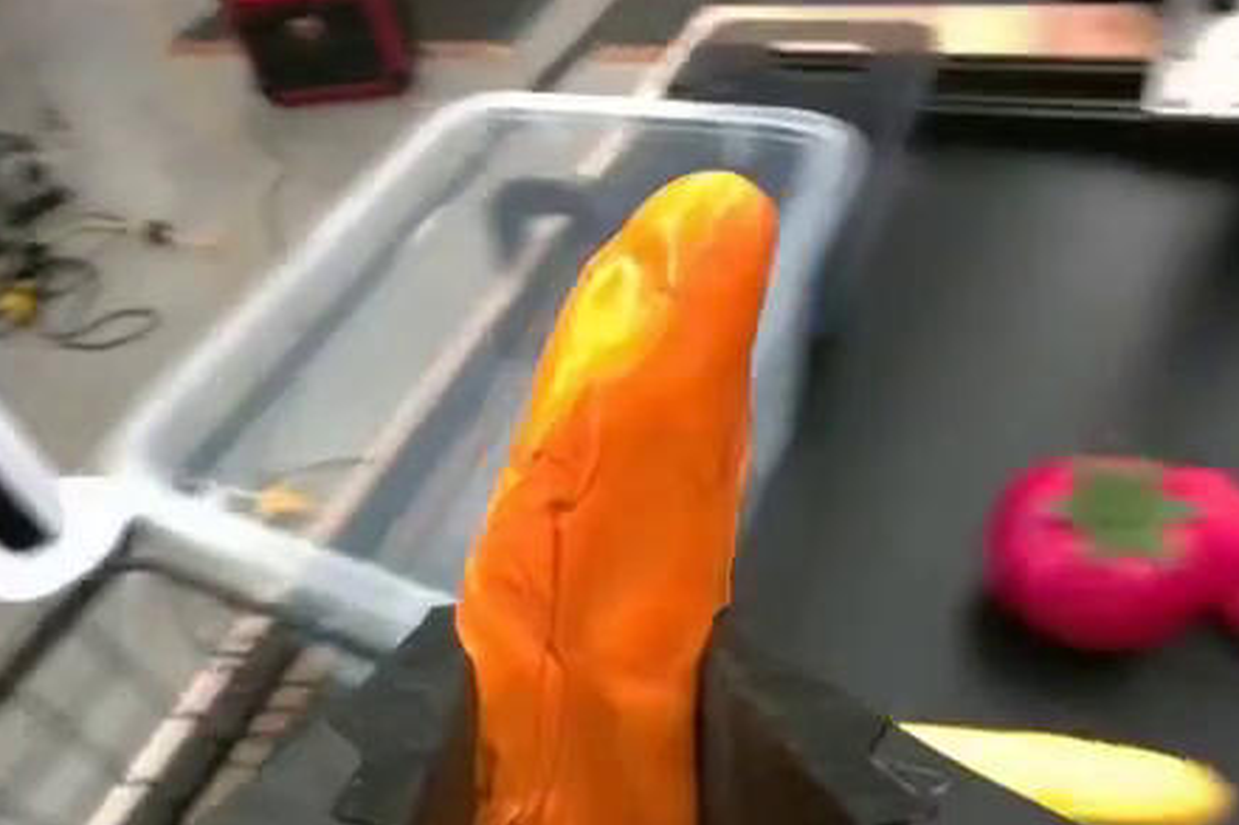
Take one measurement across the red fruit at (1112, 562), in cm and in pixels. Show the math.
Actual size ~ 6.5 cm
Edge pixels: (1112, 460), (1112, 649)
Size in pixels = 649 - 460 = 189 px
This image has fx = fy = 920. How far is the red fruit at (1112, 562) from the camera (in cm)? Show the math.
Distance from the camera = focal length * actual size / size in pixels = 920 * 6.5 / 189 = 31.6 cm
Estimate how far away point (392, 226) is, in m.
0.383
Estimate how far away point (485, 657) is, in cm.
8.9
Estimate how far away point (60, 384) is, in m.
2.140
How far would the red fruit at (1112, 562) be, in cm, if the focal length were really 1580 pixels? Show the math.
Distance from the camera = focal length * actual size / size in pixels = 1580 * 6.5 / 189 = 54.3 cm
